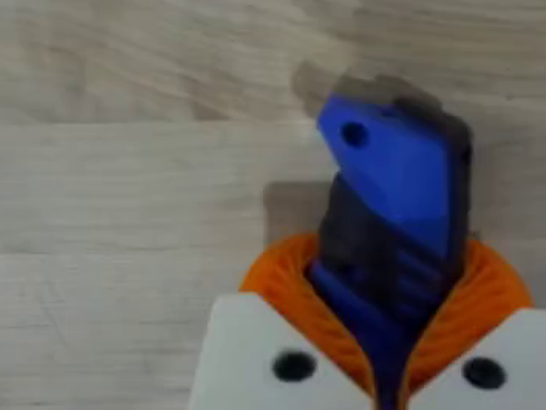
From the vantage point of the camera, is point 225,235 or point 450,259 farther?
point 225,235

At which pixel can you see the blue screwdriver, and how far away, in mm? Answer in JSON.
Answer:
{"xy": [393, 197], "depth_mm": 162}

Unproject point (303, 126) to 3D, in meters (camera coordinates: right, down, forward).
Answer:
(0.010, -0.026, 0.186)

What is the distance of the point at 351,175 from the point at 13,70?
109 millimetres

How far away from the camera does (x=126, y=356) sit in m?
0.233

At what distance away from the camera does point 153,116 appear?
0.626ft

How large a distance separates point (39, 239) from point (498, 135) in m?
0.163

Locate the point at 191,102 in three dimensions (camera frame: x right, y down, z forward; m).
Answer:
(-0.025, -0.033, 0.187)

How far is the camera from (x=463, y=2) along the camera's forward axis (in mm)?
165

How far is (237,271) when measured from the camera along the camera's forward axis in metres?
0.212

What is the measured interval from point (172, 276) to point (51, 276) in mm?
43

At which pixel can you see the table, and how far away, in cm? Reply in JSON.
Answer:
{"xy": [51, 127], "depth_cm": 19.6}

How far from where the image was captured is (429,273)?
16.4cm

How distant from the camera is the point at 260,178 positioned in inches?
7.70

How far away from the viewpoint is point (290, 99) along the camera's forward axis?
183 millimetres

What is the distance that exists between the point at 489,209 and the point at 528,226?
16mm

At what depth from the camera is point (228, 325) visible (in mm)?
150

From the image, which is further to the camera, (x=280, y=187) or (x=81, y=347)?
(x=81, y=347)

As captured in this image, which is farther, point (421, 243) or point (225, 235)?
point (225, 235)
